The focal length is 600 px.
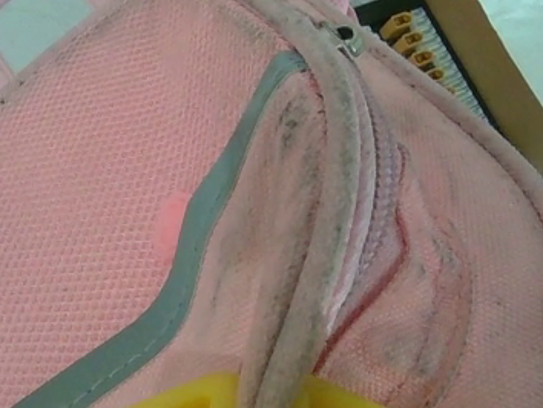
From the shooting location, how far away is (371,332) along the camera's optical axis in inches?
4.07

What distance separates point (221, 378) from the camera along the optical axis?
86mm

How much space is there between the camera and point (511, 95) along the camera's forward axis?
0.39 m

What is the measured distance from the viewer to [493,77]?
0.40 metres

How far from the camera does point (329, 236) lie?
85mm

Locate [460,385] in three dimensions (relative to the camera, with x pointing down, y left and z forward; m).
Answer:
(0.032, -0.033, 0.104)

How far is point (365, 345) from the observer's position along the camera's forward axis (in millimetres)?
102

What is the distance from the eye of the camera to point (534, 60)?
0.42 m

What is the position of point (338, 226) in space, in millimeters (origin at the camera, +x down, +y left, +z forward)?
(3, -9, 85)

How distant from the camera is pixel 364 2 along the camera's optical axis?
423 millimetres

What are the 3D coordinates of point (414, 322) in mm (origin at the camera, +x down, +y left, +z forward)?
(21, -25, 106)

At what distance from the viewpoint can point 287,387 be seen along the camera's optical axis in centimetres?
7.7
